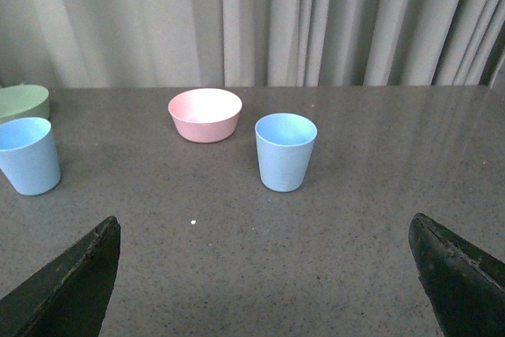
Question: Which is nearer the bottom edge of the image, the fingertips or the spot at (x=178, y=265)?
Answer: the spot at (x=178, y=265)

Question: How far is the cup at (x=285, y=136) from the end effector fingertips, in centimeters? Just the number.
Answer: 38.3

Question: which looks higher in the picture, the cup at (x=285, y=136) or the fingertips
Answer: the cup at (x=285, y=136)

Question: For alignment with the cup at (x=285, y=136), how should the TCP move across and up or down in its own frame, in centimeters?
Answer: right 6.0 / down 15.9

